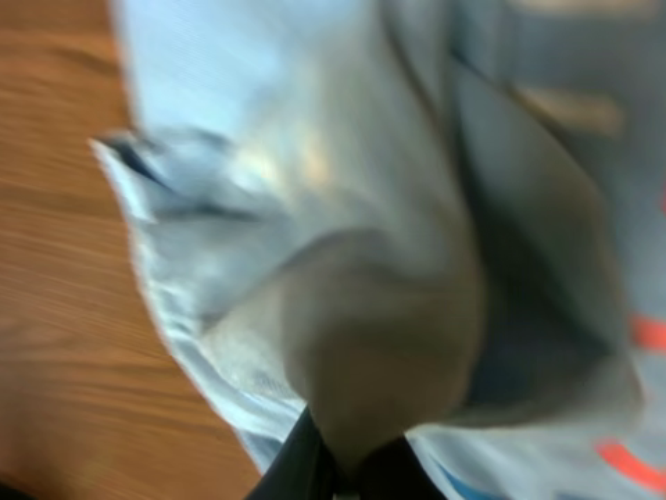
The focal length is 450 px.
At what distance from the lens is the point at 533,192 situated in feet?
0.427

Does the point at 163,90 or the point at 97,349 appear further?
the point at 97,349

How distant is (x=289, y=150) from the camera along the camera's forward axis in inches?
5.91

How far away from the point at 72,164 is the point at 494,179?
191 mm

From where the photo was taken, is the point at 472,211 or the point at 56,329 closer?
the point at 472,211

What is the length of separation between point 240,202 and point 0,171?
0.516ft

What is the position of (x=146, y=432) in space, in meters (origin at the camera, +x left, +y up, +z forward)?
(0.118, -0.116, 0.288)

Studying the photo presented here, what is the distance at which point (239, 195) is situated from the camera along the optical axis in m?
0.168

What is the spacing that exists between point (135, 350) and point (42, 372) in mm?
101

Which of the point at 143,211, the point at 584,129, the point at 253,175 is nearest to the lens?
the point at 584,129

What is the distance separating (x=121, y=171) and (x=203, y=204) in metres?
0.041

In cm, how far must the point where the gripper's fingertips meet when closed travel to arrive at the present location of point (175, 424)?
21.3

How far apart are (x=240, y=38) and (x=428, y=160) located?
0.242ft

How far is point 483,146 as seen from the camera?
0.428 feet

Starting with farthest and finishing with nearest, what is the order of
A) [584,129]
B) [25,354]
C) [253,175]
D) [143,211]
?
[25,354], [143,211], [253,175], [584,129]

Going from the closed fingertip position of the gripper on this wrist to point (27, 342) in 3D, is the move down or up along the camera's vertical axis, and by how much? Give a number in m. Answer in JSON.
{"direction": "down", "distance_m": 0.026}

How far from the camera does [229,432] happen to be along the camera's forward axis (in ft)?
0.836

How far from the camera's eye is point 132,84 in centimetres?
18.0

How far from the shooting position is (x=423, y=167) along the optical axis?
0.437ft

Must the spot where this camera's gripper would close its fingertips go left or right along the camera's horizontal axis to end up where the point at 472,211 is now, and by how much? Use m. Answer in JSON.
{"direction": "right", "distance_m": 0.040}

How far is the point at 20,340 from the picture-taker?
11.86 inches

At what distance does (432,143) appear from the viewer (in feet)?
0.431

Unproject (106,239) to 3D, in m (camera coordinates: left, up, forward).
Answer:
(0.113, 0.005, 0.227)

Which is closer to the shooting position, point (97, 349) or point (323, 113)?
point (323, 113)

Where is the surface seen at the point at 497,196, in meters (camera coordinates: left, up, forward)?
(-0.049, 0.016, 0.134)

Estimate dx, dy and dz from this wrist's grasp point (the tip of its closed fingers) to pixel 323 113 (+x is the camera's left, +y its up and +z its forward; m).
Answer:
(0.005, 0.077, 0.044)

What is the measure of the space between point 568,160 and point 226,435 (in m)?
0.224
